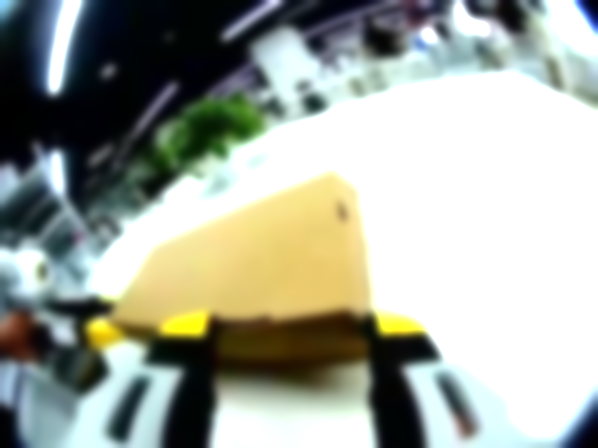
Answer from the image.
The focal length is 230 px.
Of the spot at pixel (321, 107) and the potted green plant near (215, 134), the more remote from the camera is the spot at pixel (321, 107).
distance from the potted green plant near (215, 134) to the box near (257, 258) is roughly fifty-six centimetres
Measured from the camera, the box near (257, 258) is fifteen centimetres away.
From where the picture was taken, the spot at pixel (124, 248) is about eighty-five centimetres away.
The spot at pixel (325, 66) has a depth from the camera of four hundred fifty-three centimetres.
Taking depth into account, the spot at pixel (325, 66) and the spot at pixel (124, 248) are five hundred sixty-two centimetres apart.
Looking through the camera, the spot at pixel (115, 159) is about four hundred forty-seven centimetres away.
